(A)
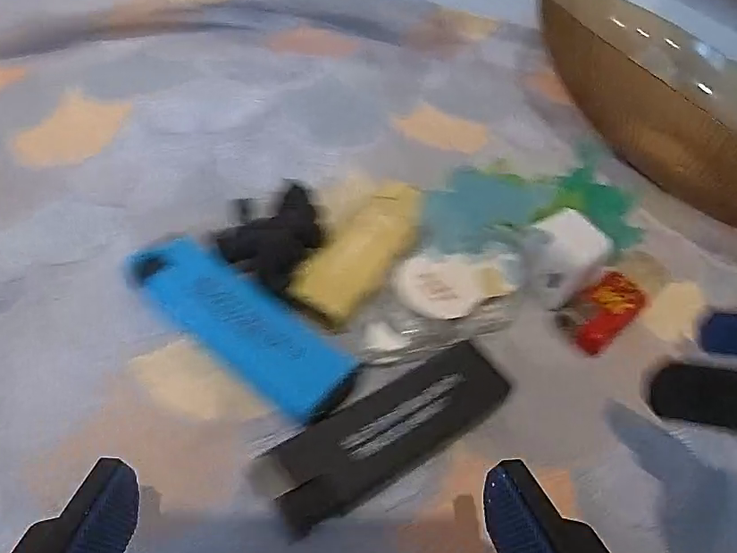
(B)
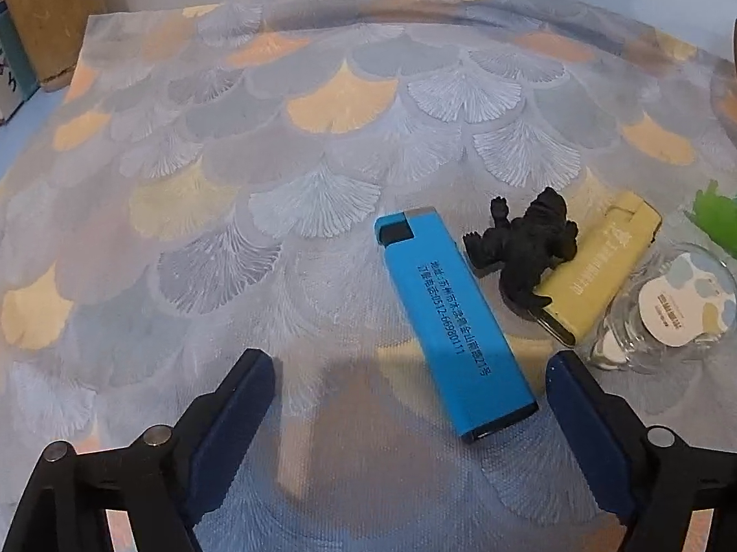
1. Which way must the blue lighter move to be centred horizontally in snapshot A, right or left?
right
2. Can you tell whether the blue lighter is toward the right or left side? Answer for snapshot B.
right
